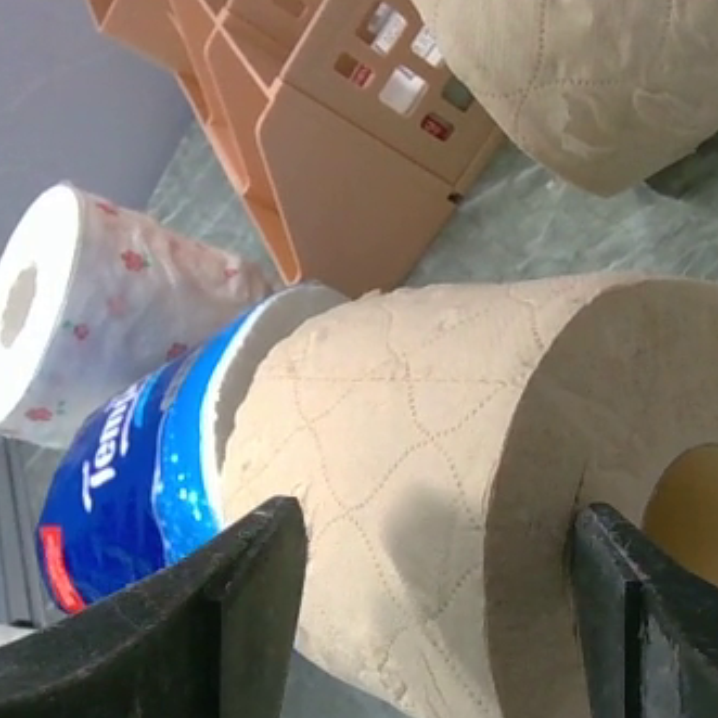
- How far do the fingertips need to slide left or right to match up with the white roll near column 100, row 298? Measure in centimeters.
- left by 13.7cm
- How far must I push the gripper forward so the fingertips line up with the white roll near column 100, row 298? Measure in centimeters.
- about 15.4cm
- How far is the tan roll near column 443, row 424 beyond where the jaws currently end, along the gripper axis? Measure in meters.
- about 0.015m
